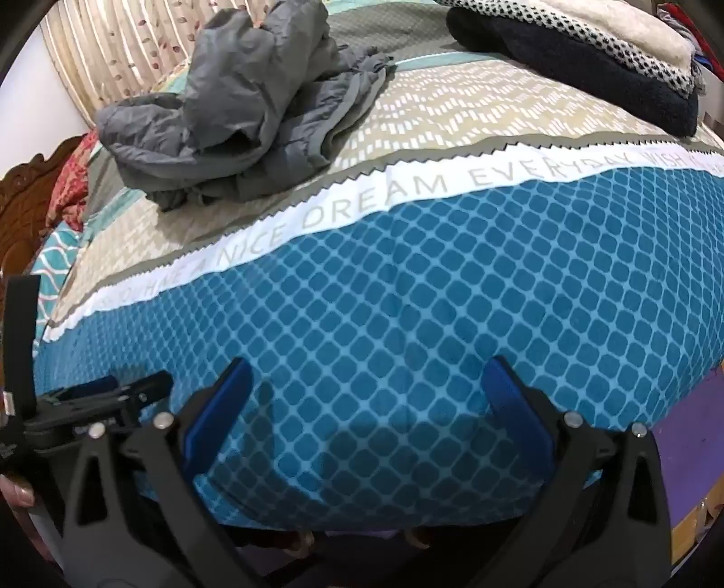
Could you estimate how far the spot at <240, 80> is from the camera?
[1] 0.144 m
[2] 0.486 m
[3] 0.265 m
[1]
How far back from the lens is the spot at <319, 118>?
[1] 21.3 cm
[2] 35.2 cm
[1]
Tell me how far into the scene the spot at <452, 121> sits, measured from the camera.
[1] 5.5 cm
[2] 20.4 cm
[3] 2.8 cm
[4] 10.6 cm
[2]
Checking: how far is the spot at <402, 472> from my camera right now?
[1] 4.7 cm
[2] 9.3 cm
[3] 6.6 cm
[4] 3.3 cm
[2]
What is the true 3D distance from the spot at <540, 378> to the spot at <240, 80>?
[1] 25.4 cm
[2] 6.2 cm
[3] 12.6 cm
[1]
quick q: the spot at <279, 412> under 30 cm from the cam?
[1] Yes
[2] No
[1]
